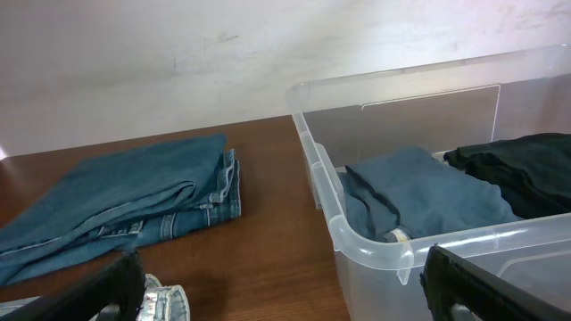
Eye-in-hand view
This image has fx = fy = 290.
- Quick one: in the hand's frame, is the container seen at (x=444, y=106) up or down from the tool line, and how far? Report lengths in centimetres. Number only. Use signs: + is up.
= -3.4
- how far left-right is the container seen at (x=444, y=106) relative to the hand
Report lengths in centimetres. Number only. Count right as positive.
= 21.7
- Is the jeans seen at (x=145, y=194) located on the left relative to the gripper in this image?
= Yes
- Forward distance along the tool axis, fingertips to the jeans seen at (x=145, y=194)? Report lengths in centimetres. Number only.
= 20.5
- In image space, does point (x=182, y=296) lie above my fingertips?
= No
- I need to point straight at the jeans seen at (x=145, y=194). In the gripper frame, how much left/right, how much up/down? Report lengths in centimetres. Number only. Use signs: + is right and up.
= (-15.9, -10.5)
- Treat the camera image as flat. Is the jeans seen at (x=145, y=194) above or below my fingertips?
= Above
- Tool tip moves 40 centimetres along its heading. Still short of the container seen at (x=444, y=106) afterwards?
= No
